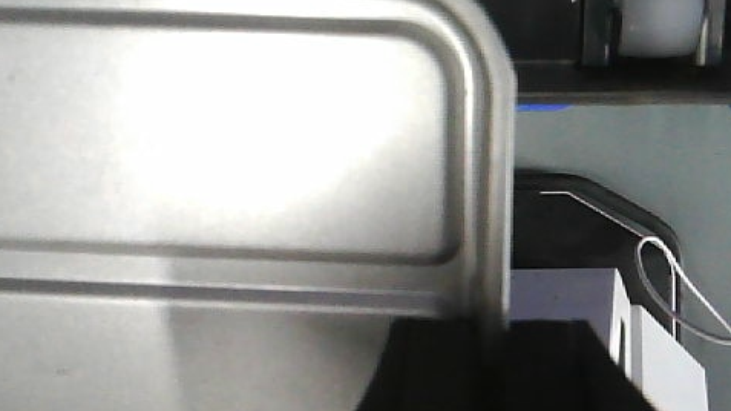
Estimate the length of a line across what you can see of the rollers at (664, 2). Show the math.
Actual span ≈ 2.4 cm
Endpoints: (619, 2), (704, 2)
Span in pixels = 704 − 619 = 85 px
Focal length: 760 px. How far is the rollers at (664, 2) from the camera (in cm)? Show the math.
Distance from the camera = focal length × actual span ÷ span in pixels = 760 × 2.4 ÷ 85 = 21.5 cm
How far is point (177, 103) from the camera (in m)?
0.12
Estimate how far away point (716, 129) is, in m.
0.90
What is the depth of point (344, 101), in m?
0.12
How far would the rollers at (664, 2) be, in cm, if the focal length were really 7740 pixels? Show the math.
Distance from the camera = focal length × actual span ÷ span in pixels = 7740 × 2.4 ÷ 85 = 218.5 cm
